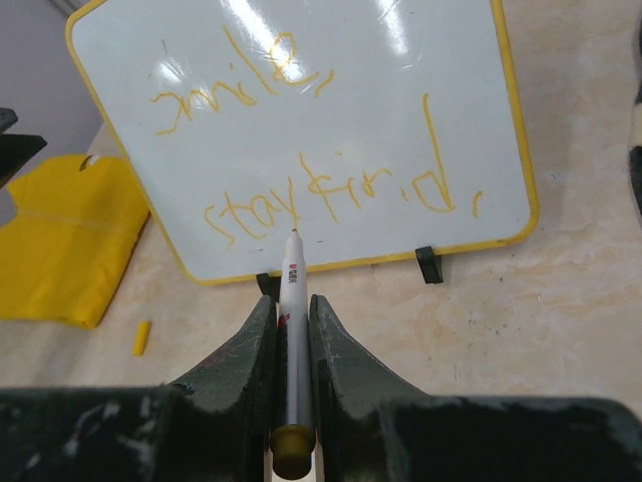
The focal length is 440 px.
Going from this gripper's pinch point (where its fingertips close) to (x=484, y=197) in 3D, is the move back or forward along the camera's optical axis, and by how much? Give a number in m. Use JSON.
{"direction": "forward", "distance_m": 0.166}

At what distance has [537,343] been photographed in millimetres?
313

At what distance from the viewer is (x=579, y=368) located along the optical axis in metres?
0.295

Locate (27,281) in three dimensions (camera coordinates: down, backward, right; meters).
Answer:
(0.059, -0.611, -0.426)

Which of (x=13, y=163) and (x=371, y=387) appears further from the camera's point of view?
(x=13, y=163)

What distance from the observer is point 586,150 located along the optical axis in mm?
362

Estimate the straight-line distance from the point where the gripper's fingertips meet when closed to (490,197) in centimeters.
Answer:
21.6

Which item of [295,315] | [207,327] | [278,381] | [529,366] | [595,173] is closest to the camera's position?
[278,381]

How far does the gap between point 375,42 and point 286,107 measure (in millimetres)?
84

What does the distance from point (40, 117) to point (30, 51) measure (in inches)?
4.64

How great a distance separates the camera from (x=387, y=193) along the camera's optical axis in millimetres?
340

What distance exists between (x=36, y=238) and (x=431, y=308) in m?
0.586

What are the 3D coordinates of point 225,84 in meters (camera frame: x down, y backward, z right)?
(-0.126, -0.348, -0.078)

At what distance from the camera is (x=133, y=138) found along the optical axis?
0.406m

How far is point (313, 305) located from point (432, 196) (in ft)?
0.724

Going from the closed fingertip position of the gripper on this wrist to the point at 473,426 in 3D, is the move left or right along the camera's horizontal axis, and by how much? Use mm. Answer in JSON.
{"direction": "right", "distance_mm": 20}

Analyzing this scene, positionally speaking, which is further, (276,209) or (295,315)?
(276,209)

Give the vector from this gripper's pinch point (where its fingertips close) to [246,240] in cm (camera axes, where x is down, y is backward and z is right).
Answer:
(-2.2, -26.5, -6.3)

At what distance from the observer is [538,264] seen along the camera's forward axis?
1.107 ft

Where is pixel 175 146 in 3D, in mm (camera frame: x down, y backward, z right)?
(-87, -393, -134)

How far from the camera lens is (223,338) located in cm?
44.6

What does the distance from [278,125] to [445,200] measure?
0.143m

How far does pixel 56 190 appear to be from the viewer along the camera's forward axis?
2.145ft

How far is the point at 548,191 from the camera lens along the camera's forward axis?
1.182ft

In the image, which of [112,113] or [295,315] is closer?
[295,315]

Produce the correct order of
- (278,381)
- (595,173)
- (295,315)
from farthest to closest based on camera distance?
(595,173), (295,315), (278,381)

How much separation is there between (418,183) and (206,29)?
0.661 feet
